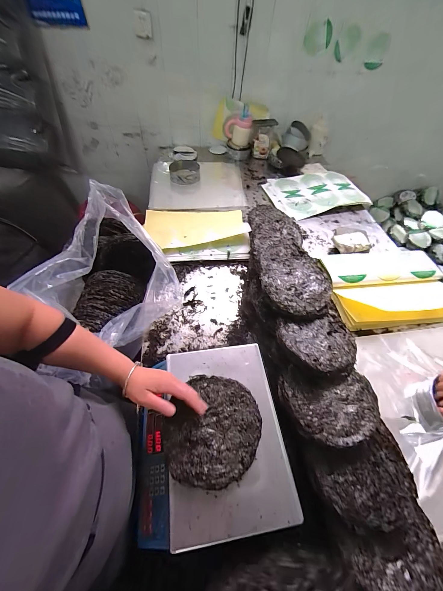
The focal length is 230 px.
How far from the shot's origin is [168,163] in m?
1.394

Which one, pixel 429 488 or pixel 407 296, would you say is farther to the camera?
pixel 407 296

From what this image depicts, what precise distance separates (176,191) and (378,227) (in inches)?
43.36

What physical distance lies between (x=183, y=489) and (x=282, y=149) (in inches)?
66.04

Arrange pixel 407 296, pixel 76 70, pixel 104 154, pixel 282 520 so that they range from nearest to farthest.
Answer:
pixel 282 520, pixel 407 296, pixel 76 70, pixel 104 154

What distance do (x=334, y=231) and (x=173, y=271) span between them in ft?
2.741

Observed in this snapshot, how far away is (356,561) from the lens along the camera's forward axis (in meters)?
0.403

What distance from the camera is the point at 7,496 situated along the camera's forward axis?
178mm

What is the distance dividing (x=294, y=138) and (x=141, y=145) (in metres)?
0.979

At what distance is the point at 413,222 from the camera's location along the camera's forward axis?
1.786 m

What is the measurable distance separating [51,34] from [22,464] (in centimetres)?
173.2

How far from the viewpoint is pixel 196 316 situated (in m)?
0.835

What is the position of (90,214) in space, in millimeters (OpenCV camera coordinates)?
(-431, -267, 756)

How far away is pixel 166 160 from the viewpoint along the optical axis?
142.3cm

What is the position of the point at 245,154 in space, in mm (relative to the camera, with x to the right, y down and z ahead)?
(158, -913, 1500)

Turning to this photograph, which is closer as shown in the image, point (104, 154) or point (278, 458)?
point (278, 458)

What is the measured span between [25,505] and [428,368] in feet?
3.020

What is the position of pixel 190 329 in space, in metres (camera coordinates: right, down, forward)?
(-0.108, 0.117, 0.806)

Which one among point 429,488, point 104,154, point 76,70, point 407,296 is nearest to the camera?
point 429,488

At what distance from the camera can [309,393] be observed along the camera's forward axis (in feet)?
1.690

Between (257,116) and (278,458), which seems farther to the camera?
(257,116)

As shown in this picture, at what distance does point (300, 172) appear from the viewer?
142.1cm

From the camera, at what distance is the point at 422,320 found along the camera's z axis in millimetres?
833
